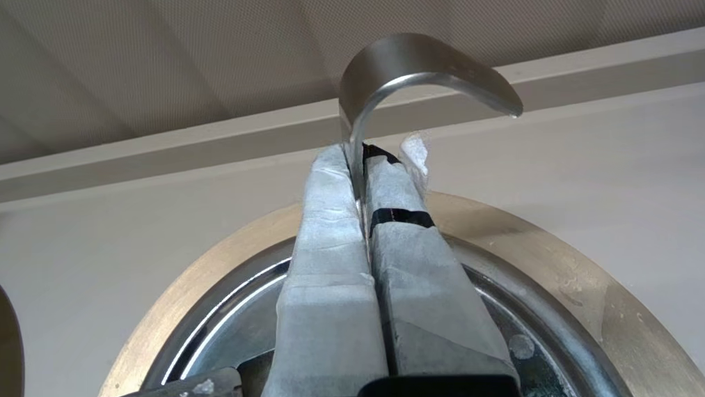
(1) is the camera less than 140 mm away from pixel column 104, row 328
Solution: No
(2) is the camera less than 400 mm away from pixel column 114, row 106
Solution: Yes
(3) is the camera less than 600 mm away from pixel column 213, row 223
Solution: Yes
